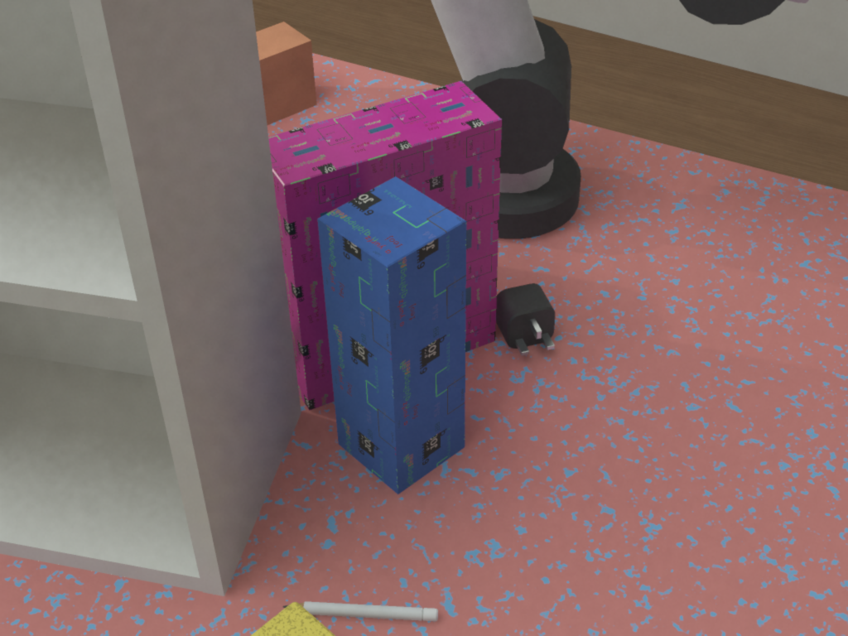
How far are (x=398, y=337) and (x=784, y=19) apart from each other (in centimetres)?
243.6

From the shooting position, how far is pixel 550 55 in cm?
106.9

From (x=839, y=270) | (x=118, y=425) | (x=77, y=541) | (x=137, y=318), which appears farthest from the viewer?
(x=839, y=270)

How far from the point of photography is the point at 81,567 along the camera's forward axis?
85.9cm

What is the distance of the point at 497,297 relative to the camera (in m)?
1.016

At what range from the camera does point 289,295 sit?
90.8cm

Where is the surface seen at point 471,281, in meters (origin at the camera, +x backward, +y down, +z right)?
(-0.968, -0.029, 0.037)

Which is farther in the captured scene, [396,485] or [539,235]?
[539,235]

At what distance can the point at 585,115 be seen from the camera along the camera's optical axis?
2951mm

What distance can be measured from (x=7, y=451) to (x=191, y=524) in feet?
0.685

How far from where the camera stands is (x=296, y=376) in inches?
37.09

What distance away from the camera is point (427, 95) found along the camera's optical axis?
90.6cm

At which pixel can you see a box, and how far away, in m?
[397, 330], 0.801 m

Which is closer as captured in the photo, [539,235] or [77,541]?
[77,541]

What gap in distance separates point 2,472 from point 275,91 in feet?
1.692

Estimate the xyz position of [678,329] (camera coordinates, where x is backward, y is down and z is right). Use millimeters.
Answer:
(-1034, 9, 212)

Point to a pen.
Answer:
(370, 611)

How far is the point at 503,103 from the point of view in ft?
3.418

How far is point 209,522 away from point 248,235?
0.605ft
